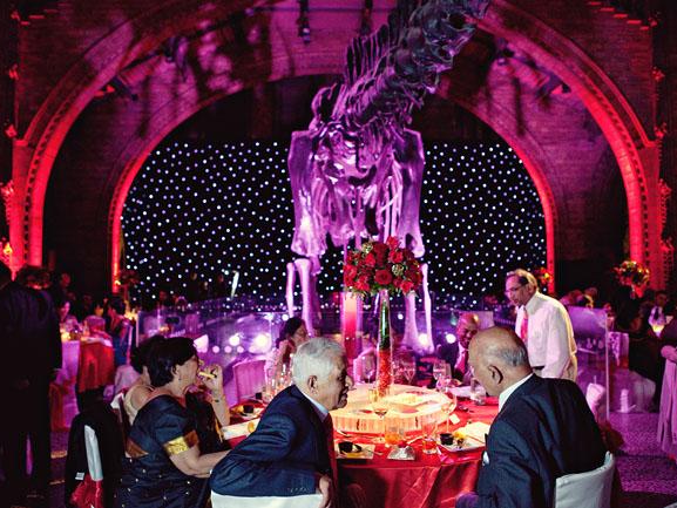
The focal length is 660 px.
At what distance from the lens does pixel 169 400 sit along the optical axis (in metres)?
2.37

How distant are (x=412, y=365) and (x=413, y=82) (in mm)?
1699

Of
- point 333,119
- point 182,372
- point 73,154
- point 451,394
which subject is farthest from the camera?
point 73,154

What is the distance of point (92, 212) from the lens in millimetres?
13056

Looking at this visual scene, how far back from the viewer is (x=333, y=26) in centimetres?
1246

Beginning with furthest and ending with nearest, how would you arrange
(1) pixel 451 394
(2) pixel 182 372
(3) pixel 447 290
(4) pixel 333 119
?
(3) pixel 447 290 > (4) pixel 333 119 > (1) pixel 451 394 > (2) pixel 182 372

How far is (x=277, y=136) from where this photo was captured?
15.6 m

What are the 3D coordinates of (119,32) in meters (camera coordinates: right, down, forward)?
(-3.12, -3.15, 9.40)

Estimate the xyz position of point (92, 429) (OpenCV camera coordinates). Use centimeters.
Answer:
(-98, 70, 263)

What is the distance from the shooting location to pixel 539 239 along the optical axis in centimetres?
1598

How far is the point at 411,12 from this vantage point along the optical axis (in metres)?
3.68

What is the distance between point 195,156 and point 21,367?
11405 millimetres

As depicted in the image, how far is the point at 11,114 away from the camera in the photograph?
8.86 m

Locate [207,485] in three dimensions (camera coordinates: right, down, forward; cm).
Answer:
(-47, 83, 239)

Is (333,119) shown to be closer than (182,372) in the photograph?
No

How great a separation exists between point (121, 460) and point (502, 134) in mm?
12512

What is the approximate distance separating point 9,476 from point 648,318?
22.8ft

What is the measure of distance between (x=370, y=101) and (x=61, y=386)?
4.01 meters

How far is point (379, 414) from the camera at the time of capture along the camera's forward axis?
315 cm

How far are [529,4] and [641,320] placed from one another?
495 cm

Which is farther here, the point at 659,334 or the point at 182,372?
the point at 659,334

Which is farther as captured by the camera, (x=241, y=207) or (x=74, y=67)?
(x=241, y=207)

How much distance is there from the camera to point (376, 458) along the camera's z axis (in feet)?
8.83
